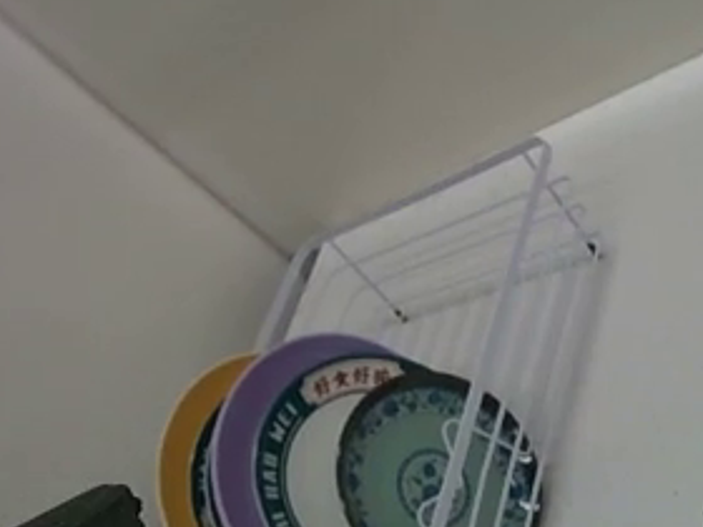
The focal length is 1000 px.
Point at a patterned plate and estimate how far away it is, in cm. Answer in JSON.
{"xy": [397, 435], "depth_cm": 66.0}
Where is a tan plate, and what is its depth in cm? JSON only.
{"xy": [182, 463], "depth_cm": 67.9}
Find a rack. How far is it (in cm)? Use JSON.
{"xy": [470, 279], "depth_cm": 90.9}
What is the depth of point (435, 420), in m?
0.672
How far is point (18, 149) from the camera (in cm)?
103.3
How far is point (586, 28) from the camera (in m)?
0.866
